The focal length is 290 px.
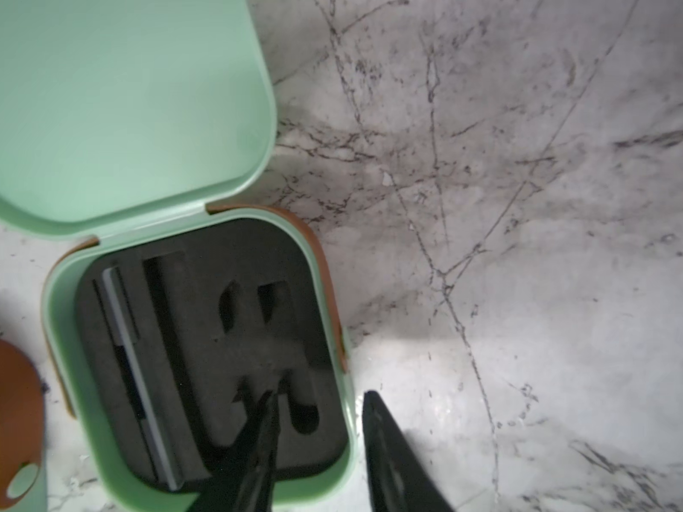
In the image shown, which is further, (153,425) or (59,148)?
(153,425)

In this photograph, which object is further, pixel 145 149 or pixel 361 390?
pixel 361 390

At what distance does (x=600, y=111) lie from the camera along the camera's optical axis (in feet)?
0.35

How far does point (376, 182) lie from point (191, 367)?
95mm

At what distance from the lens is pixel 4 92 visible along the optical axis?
6.6 centimetres

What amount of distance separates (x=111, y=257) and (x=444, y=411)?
0.14 m

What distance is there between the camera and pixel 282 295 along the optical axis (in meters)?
0.10

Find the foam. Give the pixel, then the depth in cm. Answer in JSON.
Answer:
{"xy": [197, 354], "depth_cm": 10.2}

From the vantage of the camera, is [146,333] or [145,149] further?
[146,333]

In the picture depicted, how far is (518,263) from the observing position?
0.382 feet

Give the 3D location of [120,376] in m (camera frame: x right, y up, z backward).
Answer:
(-0.082, -0.041, -0.101)

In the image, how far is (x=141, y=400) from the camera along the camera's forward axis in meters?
0.10

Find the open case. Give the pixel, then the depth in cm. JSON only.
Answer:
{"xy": [60, 305], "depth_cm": 9.3}

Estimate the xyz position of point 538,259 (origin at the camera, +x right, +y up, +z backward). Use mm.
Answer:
(75, -1, -116)

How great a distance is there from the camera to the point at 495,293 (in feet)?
0.39

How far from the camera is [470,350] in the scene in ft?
0.40

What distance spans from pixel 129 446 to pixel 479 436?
140 millimetres

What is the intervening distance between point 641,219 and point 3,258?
26.1cm

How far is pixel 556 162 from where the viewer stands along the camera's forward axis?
0.11m
